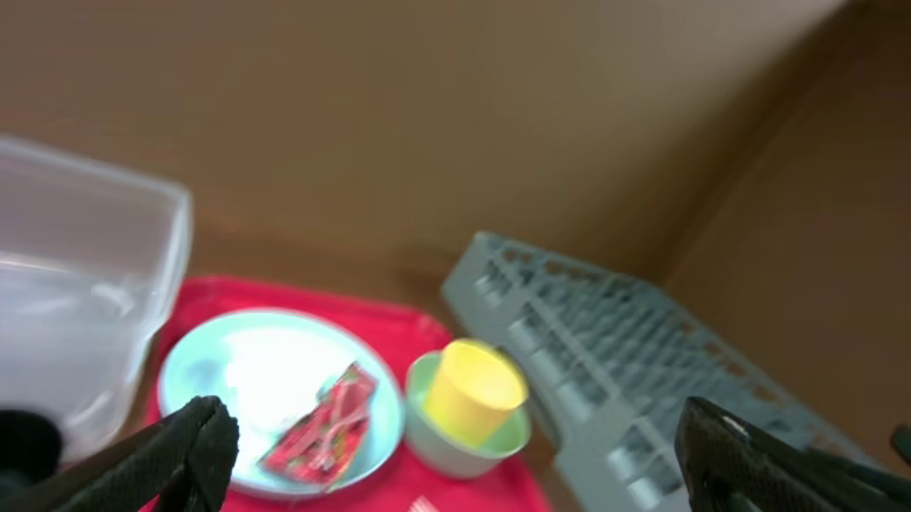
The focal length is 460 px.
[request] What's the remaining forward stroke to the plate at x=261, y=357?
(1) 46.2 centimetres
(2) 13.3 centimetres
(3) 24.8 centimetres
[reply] 3
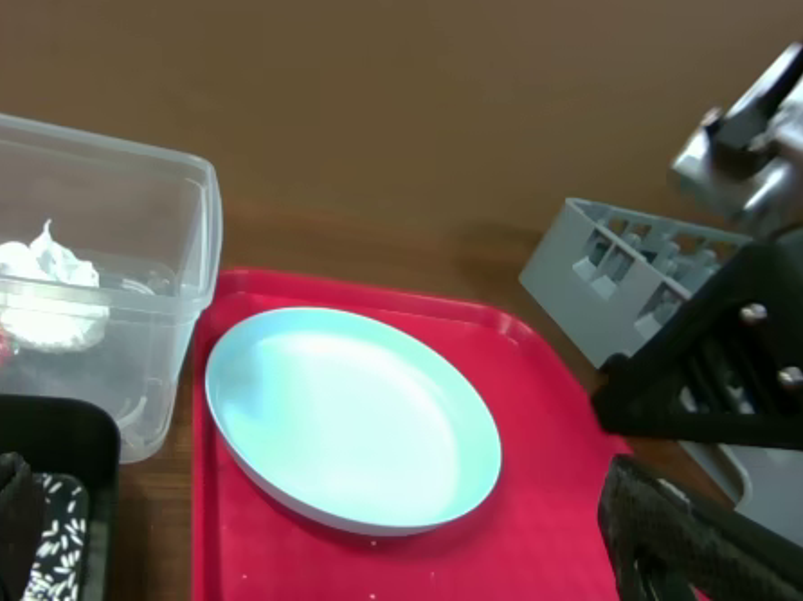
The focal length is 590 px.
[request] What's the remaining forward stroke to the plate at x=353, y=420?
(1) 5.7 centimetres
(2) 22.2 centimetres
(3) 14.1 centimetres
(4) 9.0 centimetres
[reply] 2
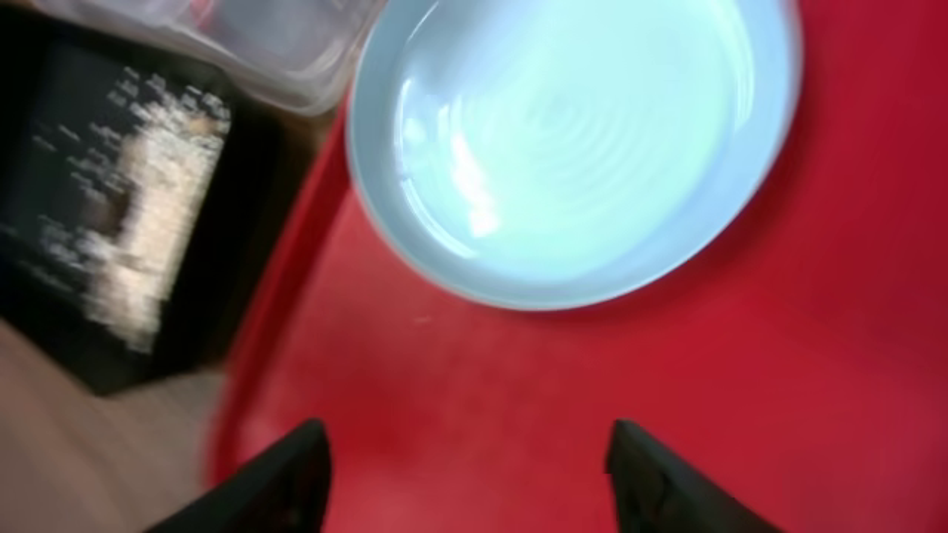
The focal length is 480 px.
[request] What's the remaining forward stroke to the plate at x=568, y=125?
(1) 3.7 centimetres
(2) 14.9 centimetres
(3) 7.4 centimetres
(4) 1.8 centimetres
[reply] 2
